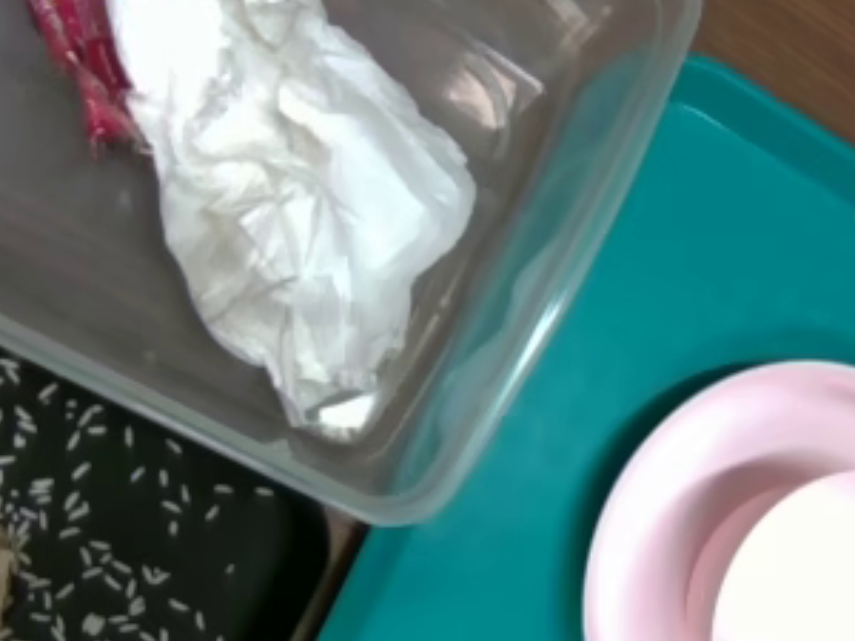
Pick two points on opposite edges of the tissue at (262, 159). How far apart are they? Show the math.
True size ≈ 8.6 cm
Edges: (167, 240), (374, 66)
Size in the image = √((374 − 167)² + (240 − 66)²) = 270 px
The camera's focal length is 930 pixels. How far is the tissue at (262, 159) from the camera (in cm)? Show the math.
Depth = focal length × true size / size in the image = 930 × 8.6 / 270 = 29.6 cm
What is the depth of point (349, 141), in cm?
30.2
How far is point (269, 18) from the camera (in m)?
0.29
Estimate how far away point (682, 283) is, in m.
0.37
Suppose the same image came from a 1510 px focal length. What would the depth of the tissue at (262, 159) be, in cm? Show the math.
Depth = focal length × true size / size in the image = 1510 × 8.6 / 270 = 48.1 cm
